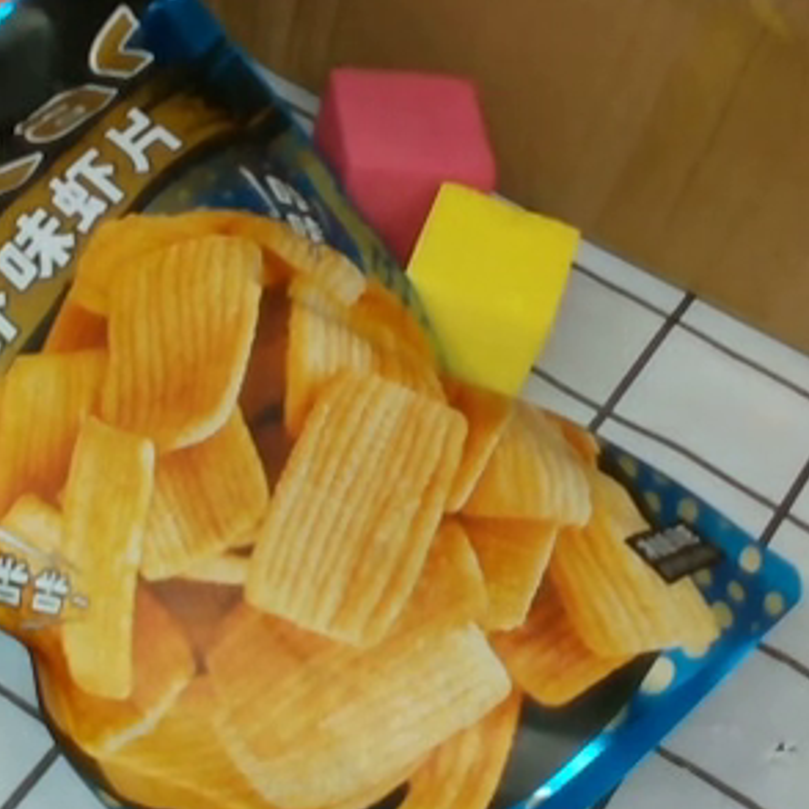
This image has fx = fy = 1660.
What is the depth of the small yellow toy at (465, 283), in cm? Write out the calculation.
True size ≈ 3.4 cm
Endpoints: (412, 263), (554, 316)
Size in pixels = √((554 − 412)² + (316 − 263)²) = 152 px
Distance = focal length × true size / size in pixels = 1660 × 3.4 / 152 = 37.1 cm
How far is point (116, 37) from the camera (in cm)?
38.5
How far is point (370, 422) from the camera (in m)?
0.321
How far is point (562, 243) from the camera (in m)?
0.382
